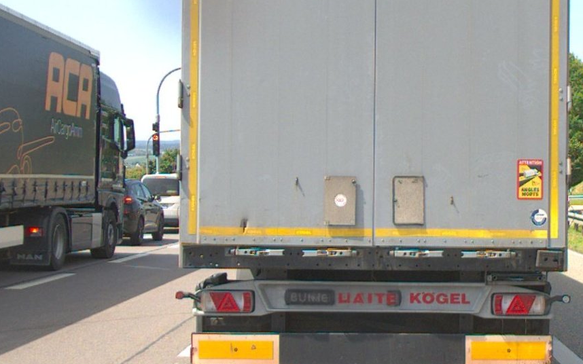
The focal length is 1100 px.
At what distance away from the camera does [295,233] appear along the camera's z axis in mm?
7057

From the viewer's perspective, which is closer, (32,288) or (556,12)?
(556,12)

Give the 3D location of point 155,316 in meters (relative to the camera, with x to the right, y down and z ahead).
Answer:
(-1.62, 1.53, 13.31)

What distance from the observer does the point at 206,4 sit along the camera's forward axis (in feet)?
24.0

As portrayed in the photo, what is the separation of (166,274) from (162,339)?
8.61 meters

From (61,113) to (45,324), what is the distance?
7742mm

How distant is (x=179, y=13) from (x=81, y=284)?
35.7 feet

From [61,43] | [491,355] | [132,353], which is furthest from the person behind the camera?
[61,43]

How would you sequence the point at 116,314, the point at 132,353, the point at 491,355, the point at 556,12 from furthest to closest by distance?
1. the point at 116,314
2. the point at 132,353
3. the point at 491,355
4. the point at 556,12

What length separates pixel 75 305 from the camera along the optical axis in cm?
1439

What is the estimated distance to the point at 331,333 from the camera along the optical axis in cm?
820

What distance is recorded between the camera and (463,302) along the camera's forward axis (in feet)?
23.6

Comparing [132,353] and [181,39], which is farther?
[132,353]

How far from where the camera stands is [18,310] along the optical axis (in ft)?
45.2

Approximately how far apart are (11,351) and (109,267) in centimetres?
1083

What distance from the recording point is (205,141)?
23.9ft

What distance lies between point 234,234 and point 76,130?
13894 mm

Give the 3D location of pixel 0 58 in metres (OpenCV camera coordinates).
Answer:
(-4.20, -1.72, 16.37)

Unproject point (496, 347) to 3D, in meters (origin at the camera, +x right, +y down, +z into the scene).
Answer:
(1.34, 1.03, 7.08)

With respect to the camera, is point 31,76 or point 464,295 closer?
point 464,295

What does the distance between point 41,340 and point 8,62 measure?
21.6ft

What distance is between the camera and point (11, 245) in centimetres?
1737

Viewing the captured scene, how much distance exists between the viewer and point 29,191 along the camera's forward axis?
1770cm
